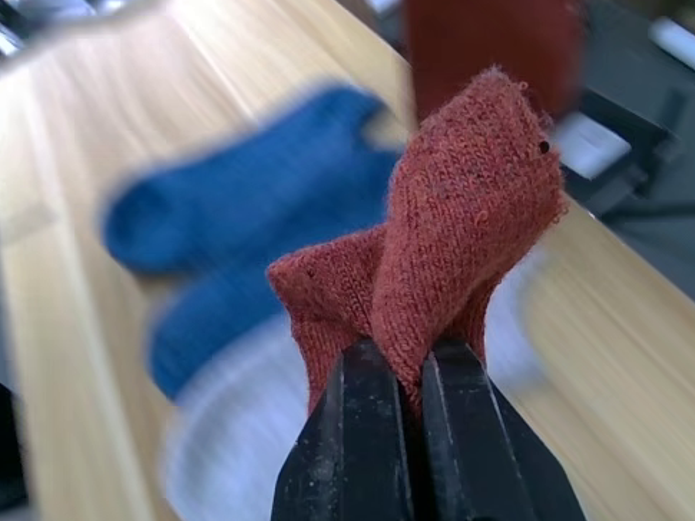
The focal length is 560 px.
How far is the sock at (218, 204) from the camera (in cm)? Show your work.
Real size ≈ 15.5 cm
Edges: (115, 256), (361, 133)
Size in pixels = √((361 - 115)² + (256 - 133)²) = 275 px
Depth = focal length × real size / size in pixels = 560 × 15.5 / 275 = 31.6 cm
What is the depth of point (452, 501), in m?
0.060
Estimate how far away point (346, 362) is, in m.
0.082
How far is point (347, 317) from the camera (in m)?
0.098
